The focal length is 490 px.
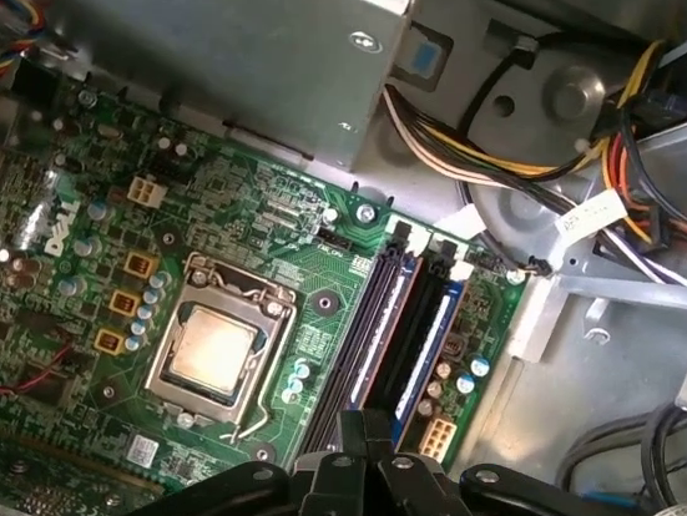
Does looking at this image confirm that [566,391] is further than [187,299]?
Yes

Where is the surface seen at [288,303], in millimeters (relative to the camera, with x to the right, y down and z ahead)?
(-24, 20, 214)

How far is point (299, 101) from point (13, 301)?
16.5 cm

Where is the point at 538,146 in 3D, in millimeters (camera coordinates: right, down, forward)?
(90, -51, 233)

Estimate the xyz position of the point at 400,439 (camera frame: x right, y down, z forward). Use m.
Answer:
(0.024, 0.075, 0.201)

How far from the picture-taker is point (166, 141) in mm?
204

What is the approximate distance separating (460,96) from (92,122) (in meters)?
0.165

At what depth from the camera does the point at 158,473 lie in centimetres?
21.6

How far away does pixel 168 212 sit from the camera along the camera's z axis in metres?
0.216

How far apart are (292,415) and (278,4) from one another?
0.175 meters

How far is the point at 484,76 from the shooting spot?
0.231 meters

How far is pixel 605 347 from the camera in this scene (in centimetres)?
24.2

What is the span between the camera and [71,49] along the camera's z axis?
0.202 meters

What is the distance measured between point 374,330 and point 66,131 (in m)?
0.161

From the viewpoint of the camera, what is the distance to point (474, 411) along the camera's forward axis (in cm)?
23.3

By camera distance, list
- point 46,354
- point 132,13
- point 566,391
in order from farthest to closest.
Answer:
1. point 566,391
2. point 46,354
3. point 132,13

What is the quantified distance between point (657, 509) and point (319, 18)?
0.240m

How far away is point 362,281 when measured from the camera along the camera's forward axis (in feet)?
0.721

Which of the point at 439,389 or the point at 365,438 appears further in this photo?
the point at 439,389

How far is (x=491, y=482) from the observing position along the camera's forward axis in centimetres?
10.6

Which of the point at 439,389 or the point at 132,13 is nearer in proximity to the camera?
the point at 132,13

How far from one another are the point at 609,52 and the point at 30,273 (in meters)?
0.279

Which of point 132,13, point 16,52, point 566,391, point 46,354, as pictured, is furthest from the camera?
point 566,391
